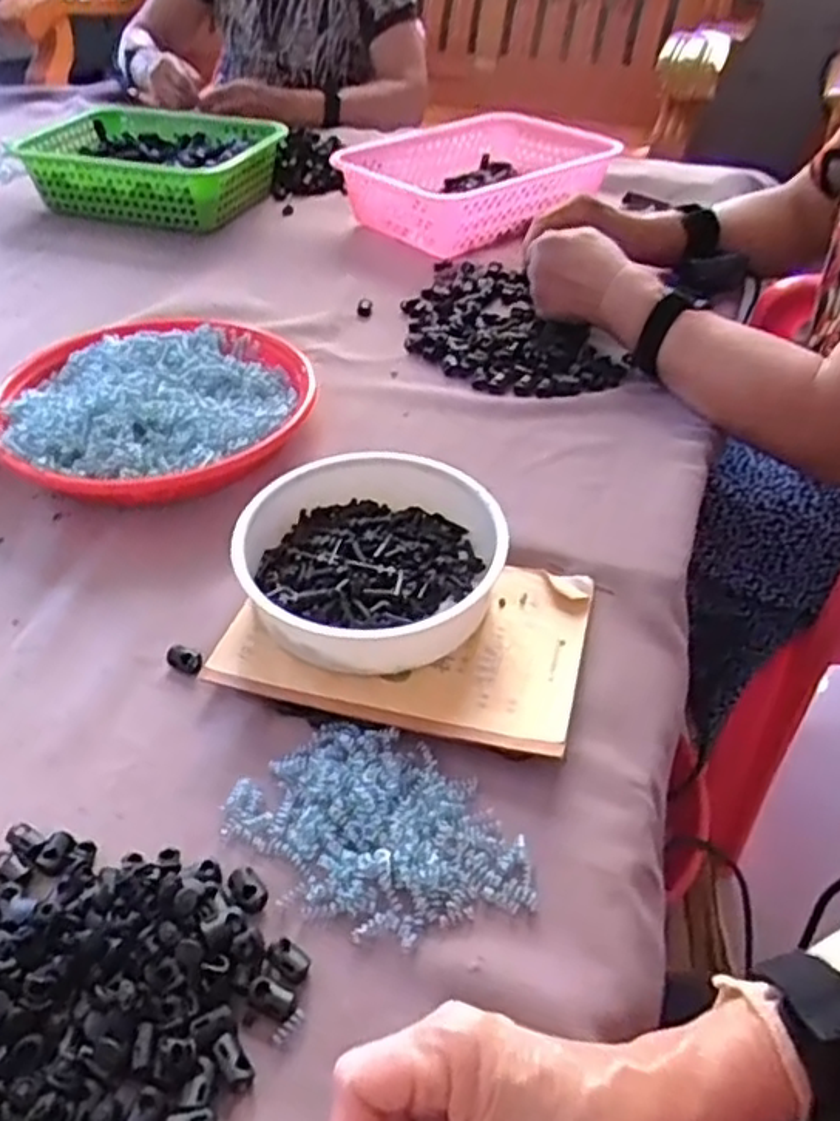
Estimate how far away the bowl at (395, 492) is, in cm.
53.4
